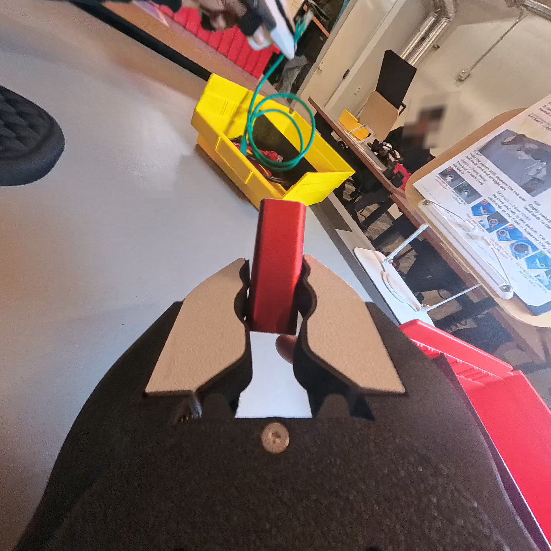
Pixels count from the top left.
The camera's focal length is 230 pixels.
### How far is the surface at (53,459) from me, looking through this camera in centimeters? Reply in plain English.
The surface at (53,459) sits about 12.2 cm away.

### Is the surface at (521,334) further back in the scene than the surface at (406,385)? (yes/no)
Yes

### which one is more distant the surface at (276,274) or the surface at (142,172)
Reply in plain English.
The surface at (142,172), I'd say.

